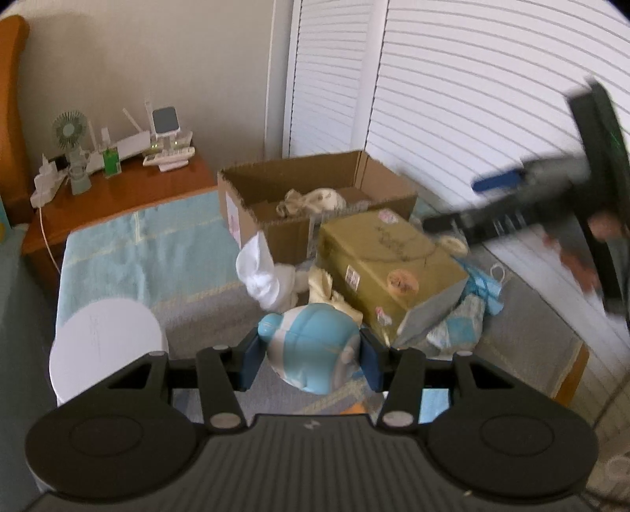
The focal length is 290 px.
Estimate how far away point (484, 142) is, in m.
0.354
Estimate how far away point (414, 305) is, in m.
0.222
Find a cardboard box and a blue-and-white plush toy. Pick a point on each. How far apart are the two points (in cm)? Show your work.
Cardboard box: at (252, 189), depth ~ 37.9 cm
Blue-and-white plush toy: at (311, 342), depth ~ 12.0 cm
Offset in the image plane ~ 15.5 cm
Depth offset = 37.9 - 12.0 = 25.9 cm
Straight-line distance = sqrt(offset in the image plane**2 + depth offset**2) = sqrt(15.5**2 + 25.9**2) = 30.2 cm
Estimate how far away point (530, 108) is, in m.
0.266
